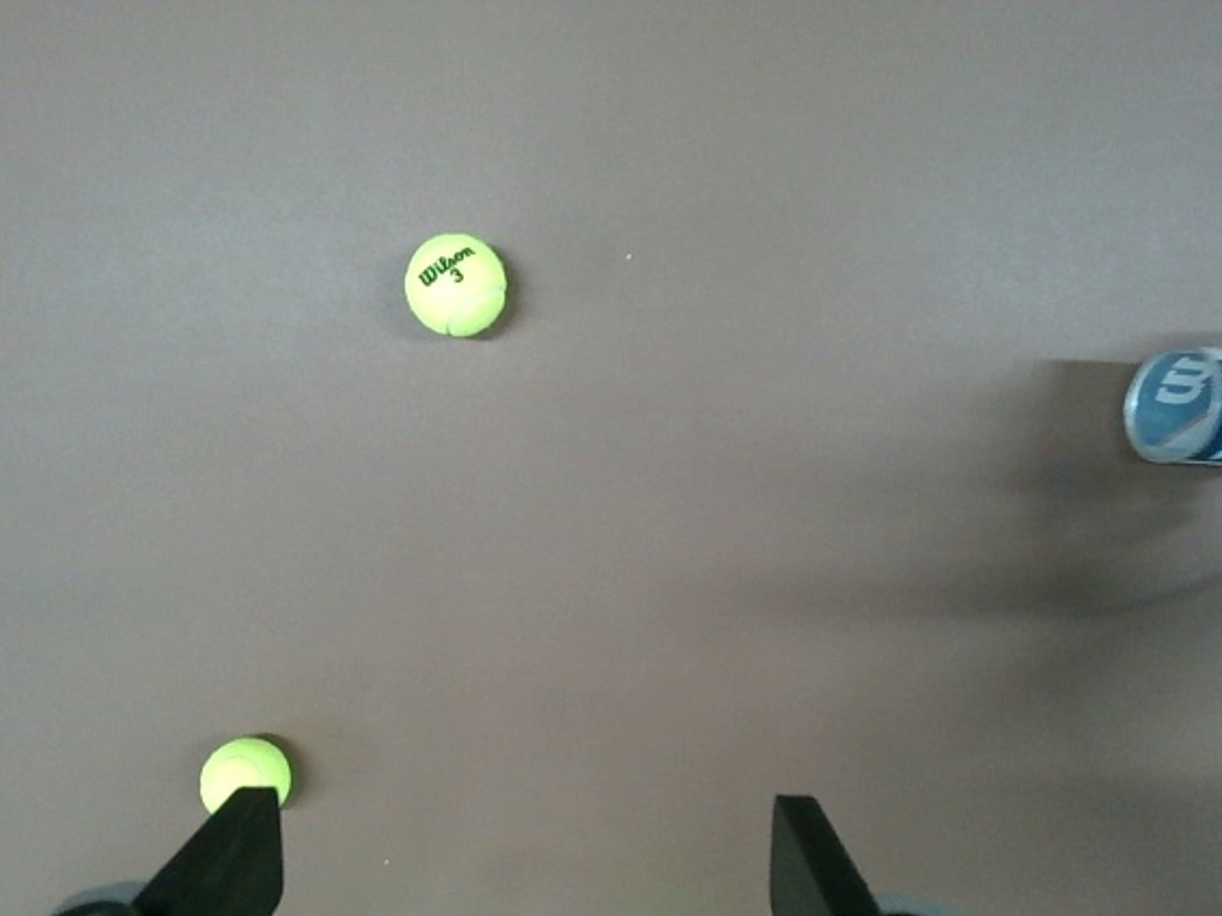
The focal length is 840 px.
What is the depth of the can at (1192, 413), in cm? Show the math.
Actual size ~ 7.8 cm
Endpoints: (1192, 350), (1192, 462)
Size in the image = 462 - 350 = 112 px
Depth = focal length * actual size / size in the image = 840 * 7.8 / 112 = 58.5 cm
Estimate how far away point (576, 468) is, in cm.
63.6
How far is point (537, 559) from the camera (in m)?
0.651
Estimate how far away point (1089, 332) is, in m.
0.605
